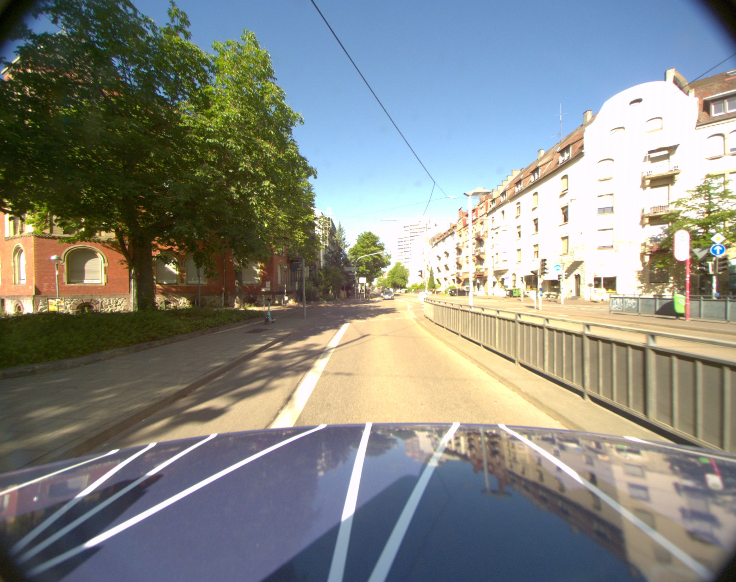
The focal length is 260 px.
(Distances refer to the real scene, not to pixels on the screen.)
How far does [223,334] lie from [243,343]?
2.12m

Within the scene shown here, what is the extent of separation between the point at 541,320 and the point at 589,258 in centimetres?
2024

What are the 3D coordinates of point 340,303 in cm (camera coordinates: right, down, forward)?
(-341, 106, 3015)

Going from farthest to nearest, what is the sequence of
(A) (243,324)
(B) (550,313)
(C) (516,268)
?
(C) (516,268) → (B) (550,313) → (A) (243,324)

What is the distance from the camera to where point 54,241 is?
55.7 ft

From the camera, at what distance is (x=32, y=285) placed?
16674 mm

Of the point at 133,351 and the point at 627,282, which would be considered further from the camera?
the point at 627,282

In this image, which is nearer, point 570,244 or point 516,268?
point 570,244

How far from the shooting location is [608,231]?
25.7 metres

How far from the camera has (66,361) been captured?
4.96 m

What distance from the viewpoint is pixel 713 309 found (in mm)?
9171

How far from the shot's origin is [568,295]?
28886mm

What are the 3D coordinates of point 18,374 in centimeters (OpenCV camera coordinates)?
(-600, 138, 443)

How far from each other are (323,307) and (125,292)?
49.5ft

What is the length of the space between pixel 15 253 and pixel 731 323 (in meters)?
37.4

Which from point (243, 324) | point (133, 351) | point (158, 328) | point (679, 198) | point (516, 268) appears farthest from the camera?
point (516, 268)

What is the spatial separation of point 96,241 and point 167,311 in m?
12.7

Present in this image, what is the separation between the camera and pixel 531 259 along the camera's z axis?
3519 cm

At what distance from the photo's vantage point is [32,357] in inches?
181

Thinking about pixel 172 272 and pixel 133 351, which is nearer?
pixel 133 351

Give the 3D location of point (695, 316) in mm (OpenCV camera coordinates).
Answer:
(12204, 833, 9661)

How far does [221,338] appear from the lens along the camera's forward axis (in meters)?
8.96

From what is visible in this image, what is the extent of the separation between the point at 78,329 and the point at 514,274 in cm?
4474
